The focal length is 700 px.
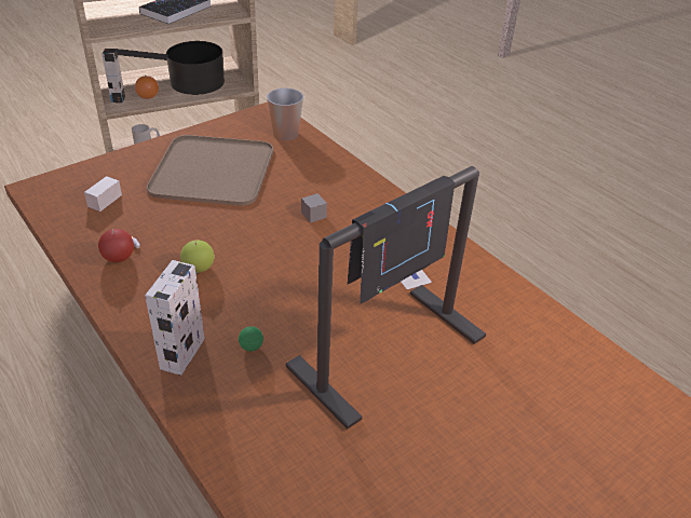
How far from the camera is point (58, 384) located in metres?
2.149

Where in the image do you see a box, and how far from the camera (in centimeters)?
(103, 193), 146.4 centimeters

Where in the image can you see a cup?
[285, 113]

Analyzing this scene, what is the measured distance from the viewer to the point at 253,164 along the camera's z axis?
64.15 inches

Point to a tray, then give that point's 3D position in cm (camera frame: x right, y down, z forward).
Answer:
(212,169), at (-30.8, -20.6, 160.6)

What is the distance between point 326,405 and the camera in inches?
43.35

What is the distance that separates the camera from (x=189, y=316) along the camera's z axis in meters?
1.123

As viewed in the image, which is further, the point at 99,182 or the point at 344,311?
the point at 99,182

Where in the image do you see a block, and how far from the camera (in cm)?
[313, 207], 145.1 cm

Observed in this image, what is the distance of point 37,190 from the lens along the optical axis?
5.004ft

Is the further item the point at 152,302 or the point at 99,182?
the point at 99,182

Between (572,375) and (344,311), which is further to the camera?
(344,311)

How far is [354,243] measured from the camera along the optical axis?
0.994 m

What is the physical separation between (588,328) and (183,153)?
0.983 metres

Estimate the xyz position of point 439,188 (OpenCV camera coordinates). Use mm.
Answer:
(137, -103, 1022)

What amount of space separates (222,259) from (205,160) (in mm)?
364

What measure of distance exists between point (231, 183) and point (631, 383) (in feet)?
2.976

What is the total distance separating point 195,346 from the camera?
1.178 m

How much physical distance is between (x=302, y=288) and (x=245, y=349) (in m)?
0.194

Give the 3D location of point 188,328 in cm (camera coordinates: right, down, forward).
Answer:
(-25.6, 11.3, 113.0)

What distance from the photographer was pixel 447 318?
125.6 cm
